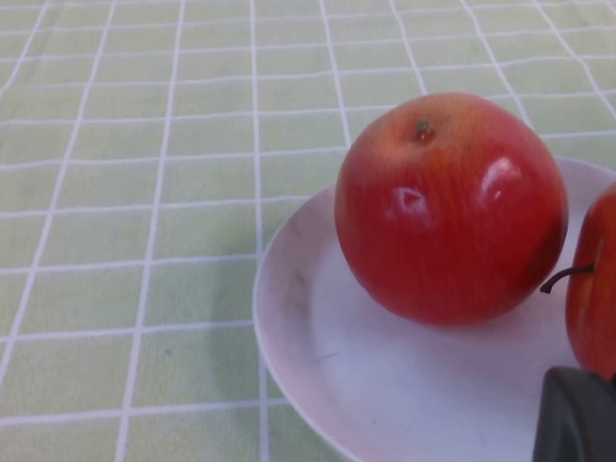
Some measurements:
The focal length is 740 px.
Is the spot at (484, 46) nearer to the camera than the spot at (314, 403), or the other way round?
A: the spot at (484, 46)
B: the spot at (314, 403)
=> B
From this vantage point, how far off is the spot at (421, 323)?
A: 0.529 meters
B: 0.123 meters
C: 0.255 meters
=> C
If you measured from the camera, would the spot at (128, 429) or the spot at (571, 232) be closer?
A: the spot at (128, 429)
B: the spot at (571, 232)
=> A
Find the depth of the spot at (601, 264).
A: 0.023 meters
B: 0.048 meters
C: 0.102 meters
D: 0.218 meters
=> D
